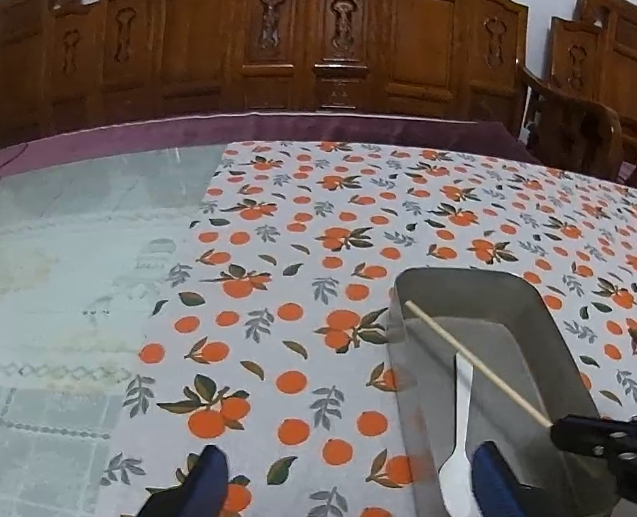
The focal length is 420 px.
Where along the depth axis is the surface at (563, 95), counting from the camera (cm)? 90.1 centimeters.
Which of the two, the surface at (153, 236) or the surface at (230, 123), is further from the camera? The surface at (230, 123).
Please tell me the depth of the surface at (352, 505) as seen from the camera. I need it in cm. 21.5 centimeters.
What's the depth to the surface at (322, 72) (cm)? 121.4 centimeters.
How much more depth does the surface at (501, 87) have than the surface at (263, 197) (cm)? 68.2 centimeters.
